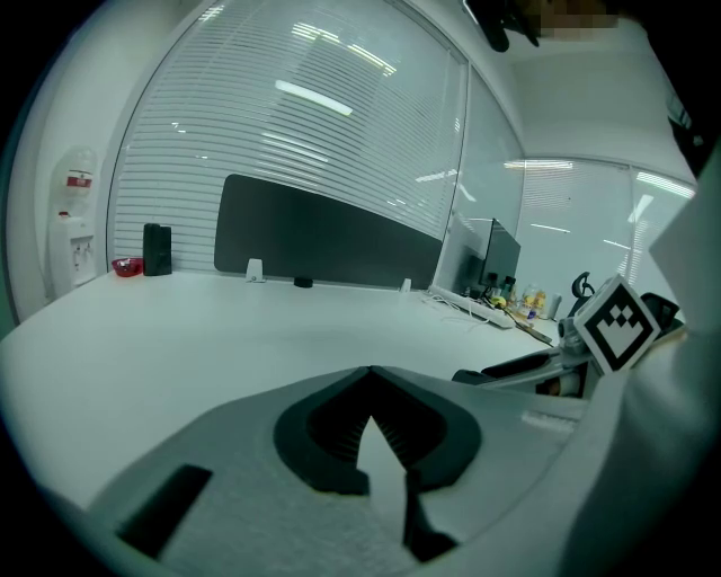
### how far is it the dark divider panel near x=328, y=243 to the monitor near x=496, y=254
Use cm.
Around 89.3 cm.

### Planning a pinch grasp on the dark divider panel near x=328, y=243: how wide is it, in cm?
Around 23.6 cm.

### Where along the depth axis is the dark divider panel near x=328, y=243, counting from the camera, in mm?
Around 465 mm.

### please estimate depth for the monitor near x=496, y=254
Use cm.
Around 78.6 cm.

